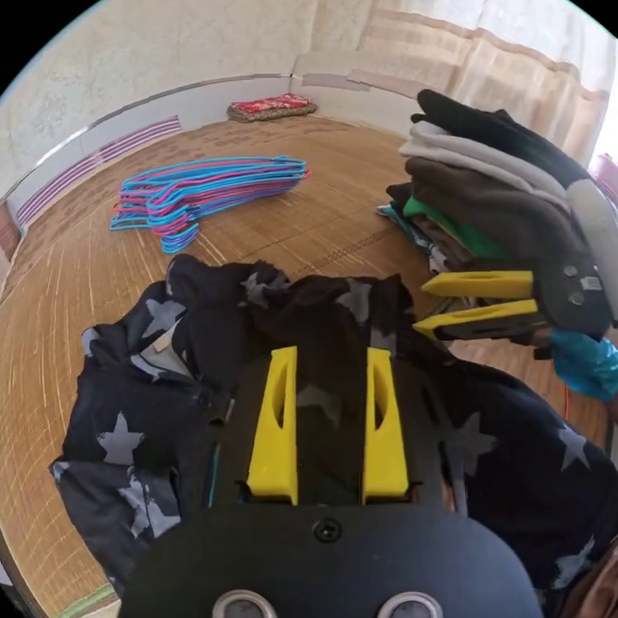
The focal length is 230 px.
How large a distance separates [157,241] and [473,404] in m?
0.661

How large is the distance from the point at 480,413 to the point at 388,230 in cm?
41.9

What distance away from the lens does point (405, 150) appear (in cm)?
29.2

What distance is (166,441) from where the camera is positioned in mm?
209

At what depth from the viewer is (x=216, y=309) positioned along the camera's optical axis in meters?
0.313

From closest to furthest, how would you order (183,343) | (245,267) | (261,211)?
(183,343)
(245,267)
(261,211)

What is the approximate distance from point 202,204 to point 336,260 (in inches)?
13.14

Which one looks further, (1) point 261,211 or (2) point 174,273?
(1) point 261,211

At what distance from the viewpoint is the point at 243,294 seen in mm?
335

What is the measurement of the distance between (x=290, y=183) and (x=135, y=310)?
433mm

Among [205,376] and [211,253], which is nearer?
[205,376]

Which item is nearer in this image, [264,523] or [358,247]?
[264,523]

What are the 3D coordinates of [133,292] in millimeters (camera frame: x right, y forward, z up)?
(-328, 370, 43)

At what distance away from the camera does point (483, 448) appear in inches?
7.28

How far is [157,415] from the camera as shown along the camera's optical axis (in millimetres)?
227

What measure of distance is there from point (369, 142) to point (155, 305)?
4.304 ft

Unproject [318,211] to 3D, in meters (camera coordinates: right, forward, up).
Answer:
(0.018, 0.533, 0.231)

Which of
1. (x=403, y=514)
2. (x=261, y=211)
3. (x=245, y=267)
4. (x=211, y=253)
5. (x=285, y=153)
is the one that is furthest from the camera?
(x=285, y=153)

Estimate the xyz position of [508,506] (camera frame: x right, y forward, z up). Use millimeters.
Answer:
(224, 131, -215)

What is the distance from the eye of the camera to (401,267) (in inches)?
16.41

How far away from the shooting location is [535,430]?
16.9cm

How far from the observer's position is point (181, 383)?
9.76 inches

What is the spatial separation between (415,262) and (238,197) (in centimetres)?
42.3
